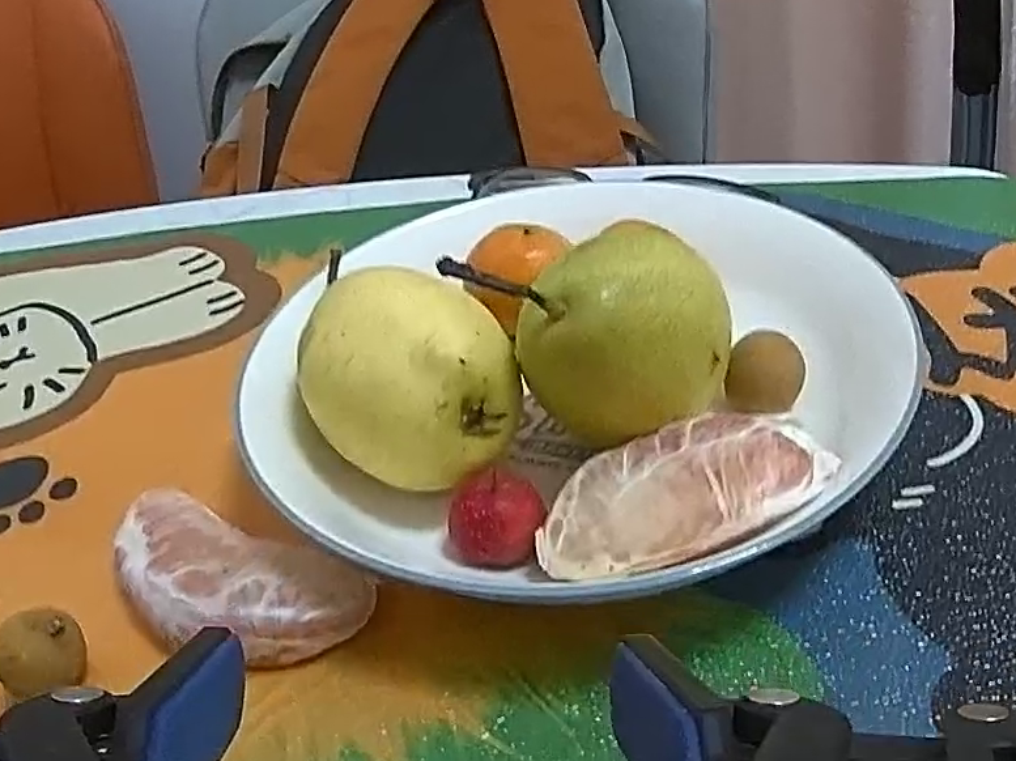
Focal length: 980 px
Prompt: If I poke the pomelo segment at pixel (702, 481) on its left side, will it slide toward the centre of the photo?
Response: no

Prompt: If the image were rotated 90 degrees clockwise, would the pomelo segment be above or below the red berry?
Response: below

